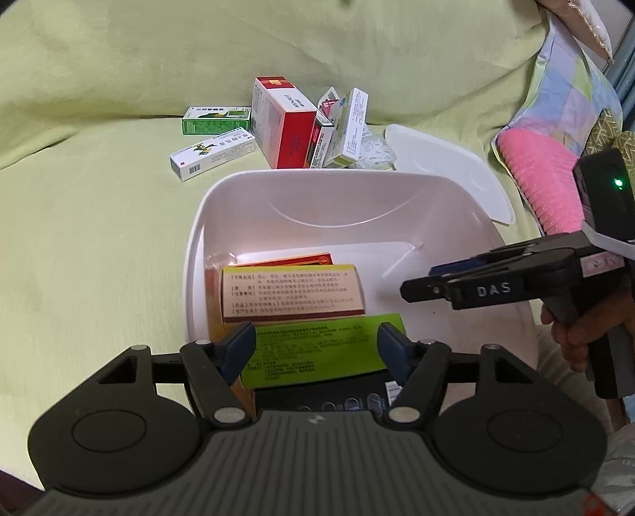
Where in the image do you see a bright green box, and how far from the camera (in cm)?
[317, 353], 18.7 cm

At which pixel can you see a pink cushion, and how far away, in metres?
[539, 186], 0.516 metres

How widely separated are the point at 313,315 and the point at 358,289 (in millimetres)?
43

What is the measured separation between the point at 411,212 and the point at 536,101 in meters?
0.547

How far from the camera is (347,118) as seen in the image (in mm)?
376

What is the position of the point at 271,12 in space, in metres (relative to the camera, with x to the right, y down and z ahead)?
(-0.069, -0.365, 0.323)

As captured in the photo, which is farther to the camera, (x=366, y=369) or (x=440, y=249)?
(x=440, y=249)

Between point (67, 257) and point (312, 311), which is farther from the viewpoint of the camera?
point (67, 257)

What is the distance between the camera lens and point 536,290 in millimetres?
132

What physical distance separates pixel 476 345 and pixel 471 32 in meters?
0.539

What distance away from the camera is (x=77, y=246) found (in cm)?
29.2

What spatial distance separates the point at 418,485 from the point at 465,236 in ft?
1.019

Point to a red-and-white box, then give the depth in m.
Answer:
(285, 127), 0.345 m

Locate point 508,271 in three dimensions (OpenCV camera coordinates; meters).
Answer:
(0.107, 0.007, 0.143)

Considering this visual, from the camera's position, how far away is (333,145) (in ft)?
1.290

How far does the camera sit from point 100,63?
0.998 ft

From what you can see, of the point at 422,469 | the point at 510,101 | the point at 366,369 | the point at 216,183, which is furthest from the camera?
the point at 510,101

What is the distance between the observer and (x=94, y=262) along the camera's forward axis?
0.287 meters

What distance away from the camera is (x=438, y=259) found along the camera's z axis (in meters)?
0.351

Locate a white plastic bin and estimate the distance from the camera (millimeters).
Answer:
[194,246], 191 millimeters

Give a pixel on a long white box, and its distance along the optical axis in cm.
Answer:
(212, 154), 37.4 cm

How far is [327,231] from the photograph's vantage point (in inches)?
12.66
